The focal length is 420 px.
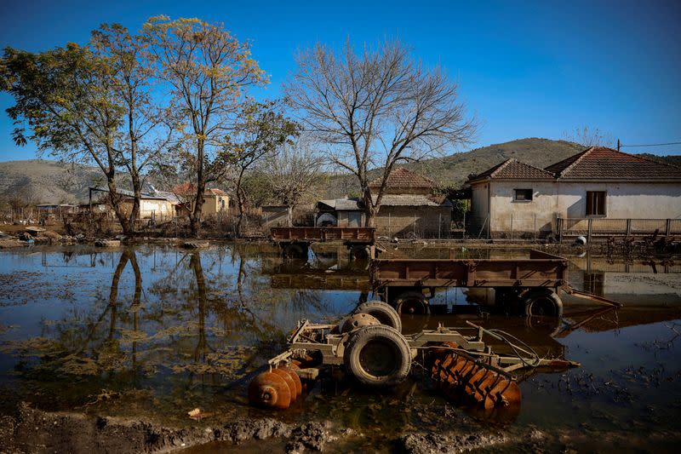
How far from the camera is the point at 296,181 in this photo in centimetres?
4116

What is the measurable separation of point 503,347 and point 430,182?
83.1ft

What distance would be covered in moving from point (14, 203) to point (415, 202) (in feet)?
114

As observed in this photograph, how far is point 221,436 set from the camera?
4.82 metres

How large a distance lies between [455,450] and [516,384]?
1.58m

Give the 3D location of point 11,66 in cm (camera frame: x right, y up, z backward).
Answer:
(-1999, 977, -2561)

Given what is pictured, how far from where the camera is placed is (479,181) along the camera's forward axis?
99.5ft

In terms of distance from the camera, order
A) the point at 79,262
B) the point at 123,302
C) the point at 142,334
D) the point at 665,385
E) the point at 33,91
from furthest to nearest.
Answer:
the point at 33,91
the point at 79,262
the point at 123,302
the point at 142,334
the point at 665,385

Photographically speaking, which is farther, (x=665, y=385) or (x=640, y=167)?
(x=640, y=167)

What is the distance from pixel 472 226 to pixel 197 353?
26.7 metres

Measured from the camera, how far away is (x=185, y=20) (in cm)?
2683

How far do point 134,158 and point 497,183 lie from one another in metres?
25.3

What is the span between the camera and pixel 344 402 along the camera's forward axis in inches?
227

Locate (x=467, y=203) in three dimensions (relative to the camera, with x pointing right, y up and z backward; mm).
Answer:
(11529, 2159, -38188)

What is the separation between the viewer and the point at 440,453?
4.51 m

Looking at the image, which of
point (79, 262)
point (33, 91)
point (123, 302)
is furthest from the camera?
point (33, 91)

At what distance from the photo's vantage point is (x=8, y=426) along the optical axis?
16.2ft

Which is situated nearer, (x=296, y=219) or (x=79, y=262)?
(x=79, y=262)

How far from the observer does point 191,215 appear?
29609mm

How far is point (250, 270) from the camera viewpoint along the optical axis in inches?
666

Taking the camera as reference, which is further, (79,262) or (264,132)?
(264,132)

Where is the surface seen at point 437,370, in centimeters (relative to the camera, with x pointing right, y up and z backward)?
(148, -217, -639)

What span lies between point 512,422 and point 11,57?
32615 millimetres
